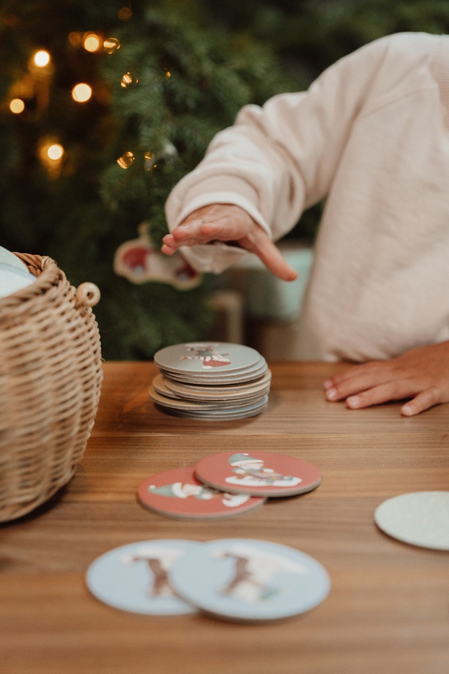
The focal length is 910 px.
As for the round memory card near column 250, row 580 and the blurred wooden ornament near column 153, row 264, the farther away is the blurred wooden ornament.
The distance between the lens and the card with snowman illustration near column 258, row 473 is 494 millimetres.
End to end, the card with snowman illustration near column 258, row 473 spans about 68 millimetres.
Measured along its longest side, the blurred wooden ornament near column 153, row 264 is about 83 millimetres.
